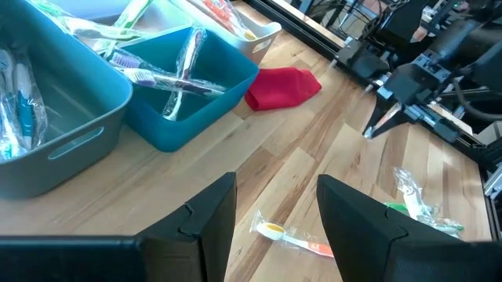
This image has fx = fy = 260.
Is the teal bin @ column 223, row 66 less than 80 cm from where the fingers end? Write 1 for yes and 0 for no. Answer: 1
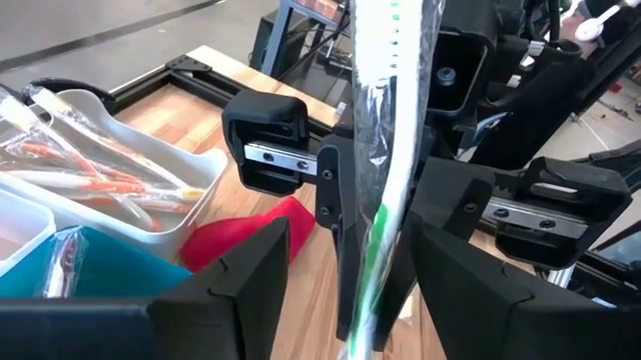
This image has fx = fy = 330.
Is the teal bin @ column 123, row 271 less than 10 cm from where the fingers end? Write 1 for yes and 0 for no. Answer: 0
